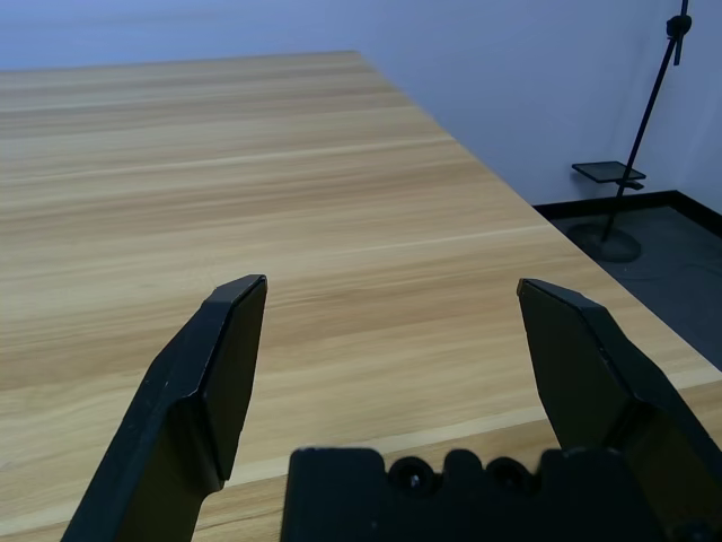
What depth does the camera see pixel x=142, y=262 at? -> 31.7 centimetres.
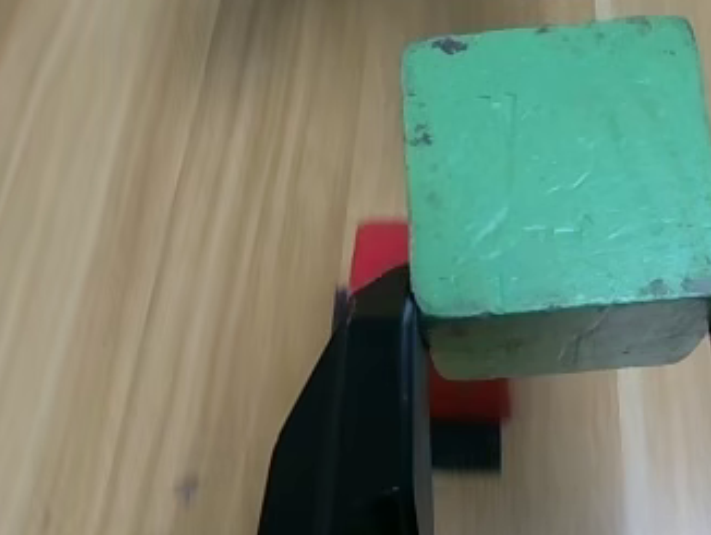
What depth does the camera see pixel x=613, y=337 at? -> 12.0 centimetres.
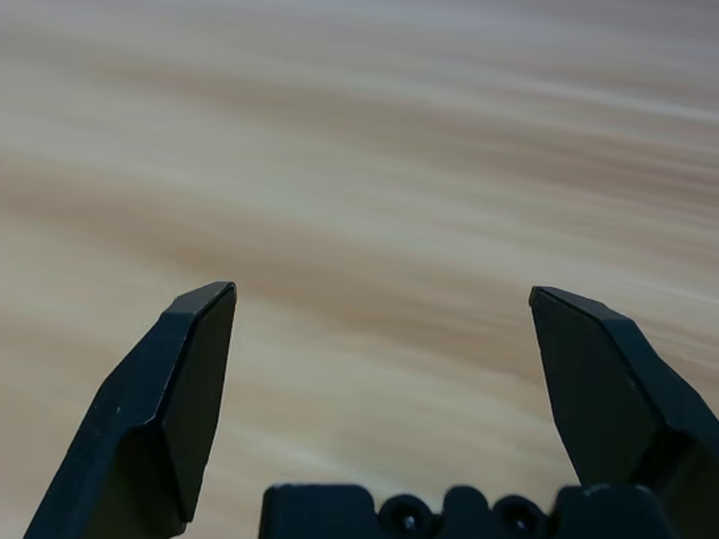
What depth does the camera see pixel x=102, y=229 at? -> 34.3 centimetres.
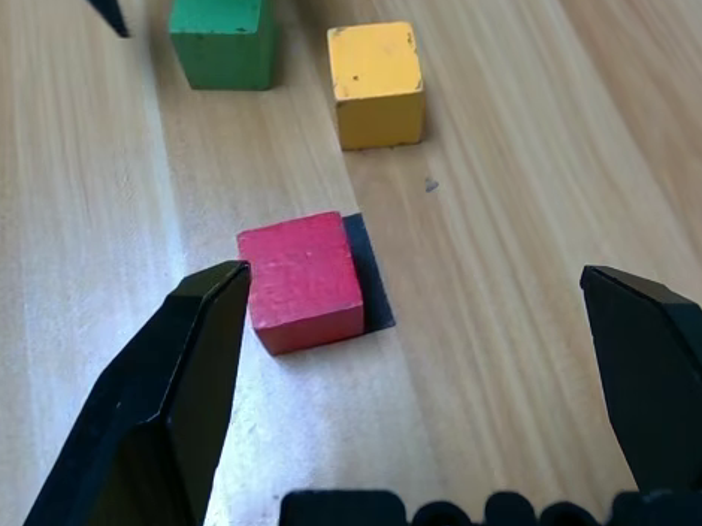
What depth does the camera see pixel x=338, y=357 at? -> 24.3 centimetres.
